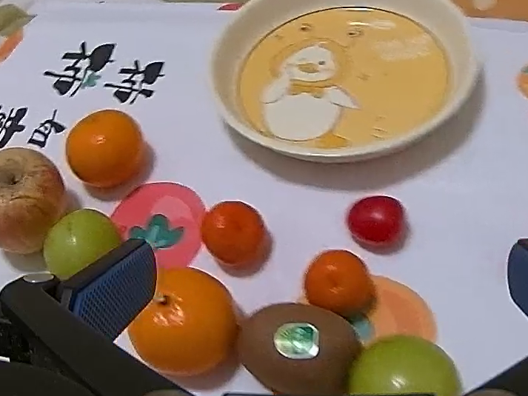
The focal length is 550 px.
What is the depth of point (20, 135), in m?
0.424
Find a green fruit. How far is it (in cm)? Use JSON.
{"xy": [404, 372], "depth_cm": 23.0}
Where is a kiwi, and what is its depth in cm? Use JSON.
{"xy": [301, 346], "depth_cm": 25.2}
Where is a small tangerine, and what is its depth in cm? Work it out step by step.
Pixel: (338, 280)
Edges: (307, 268), (375, 296)
Apparent span = √((375 - 307)² + (296 - 268)²) = 74 px
True span ≈ 4.0 cm
Distance from the camera = focal length × true span / apparent span = 550 × 4.0 / 74 = 29.7 cm
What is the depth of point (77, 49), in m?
0.493
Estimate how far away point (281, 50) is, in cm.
44.5
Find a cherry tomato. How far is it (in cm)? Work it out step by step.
Pixel: (375, 220)
Edges: (345, 223), (407, 223)
Apparent span = 407 - 345 = 62 px
True span ≈ 3.7 cm
Distance from the camera = focal length × true span / apparent span = 550 × 3.7 / 62 = 32.8 cm
